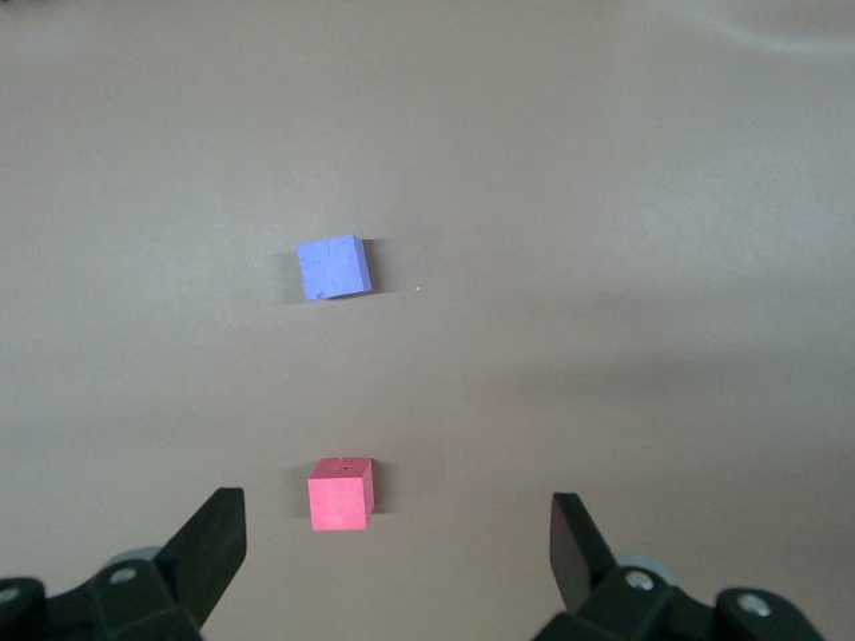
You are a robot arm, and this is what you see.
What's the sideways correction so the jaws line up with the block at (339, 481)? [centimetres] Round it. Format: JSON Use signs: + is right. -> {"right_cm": -9}
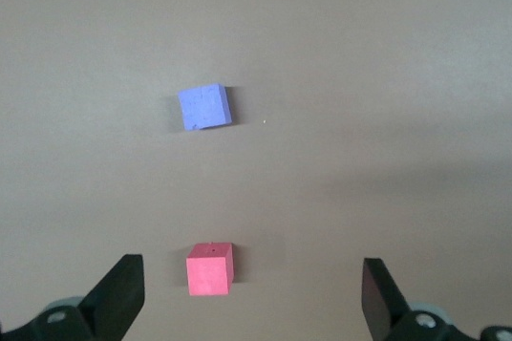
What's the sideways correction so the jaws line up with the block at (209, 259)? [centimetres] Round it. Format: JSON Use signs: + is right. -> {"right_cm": -9}
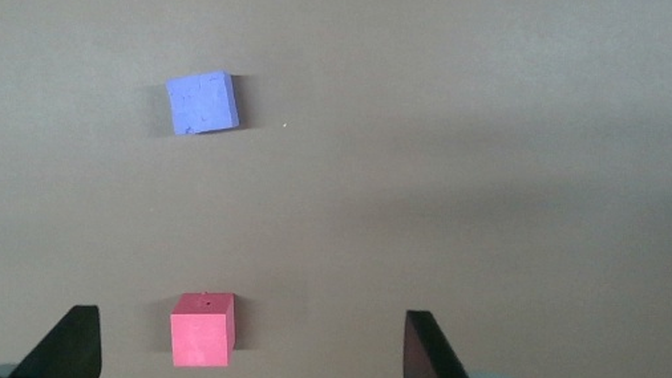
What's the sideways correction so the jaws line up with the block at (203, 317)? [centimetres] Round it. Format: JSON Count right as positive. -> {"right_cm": -8}
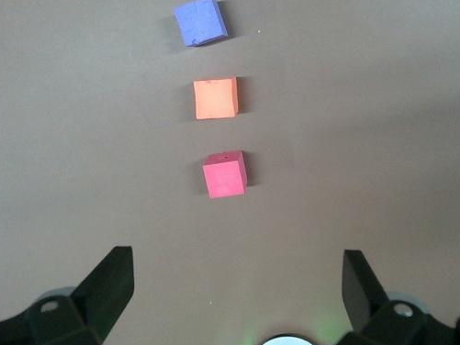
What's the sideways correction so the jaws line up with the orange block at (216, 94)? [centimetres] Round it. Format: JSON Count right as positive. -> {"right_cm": -6}
